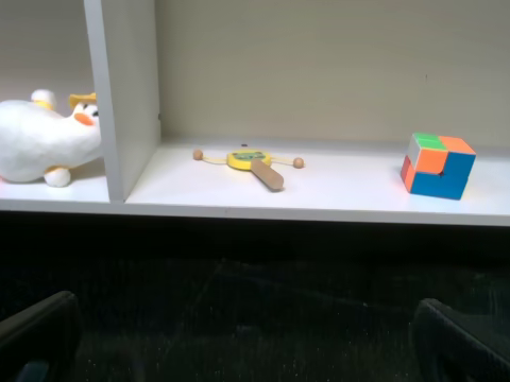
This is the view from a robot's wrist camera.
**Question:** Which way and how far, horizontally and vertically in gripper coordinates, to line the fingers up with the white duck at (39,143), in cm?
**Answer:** 18 cm left, then 3 cm down.

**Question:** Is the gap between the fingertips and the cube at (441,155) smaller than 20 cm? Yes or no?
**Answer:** No.

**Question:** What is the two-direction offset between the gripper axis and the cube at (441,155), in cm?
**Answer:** 18 cm right, then 5 cm down.

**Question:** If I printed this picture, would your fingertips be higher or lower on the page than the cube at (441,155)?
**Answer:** Lower.

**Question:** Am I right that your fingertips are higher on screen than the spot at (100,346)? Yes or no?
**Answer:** Yes.

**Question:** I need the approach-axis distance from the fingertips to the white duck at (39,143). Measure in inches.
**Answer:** Approx. 8 in.

